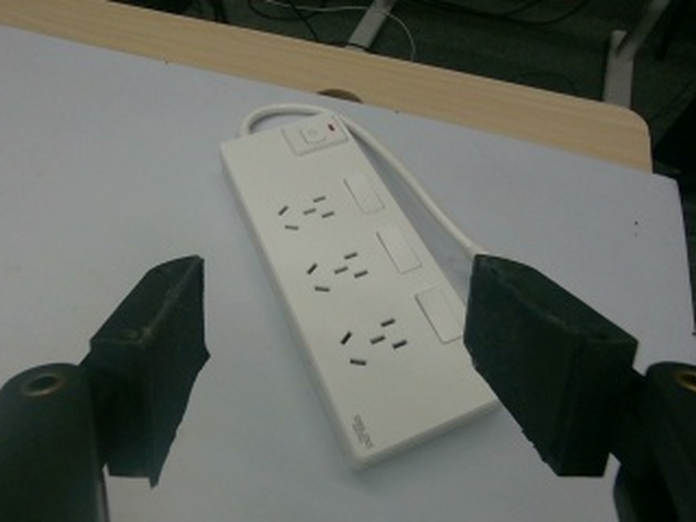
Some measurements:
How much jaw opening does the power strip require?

Just about 8.3 centimetres.

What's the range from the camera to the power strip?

Looks like 25.3 centimetres.

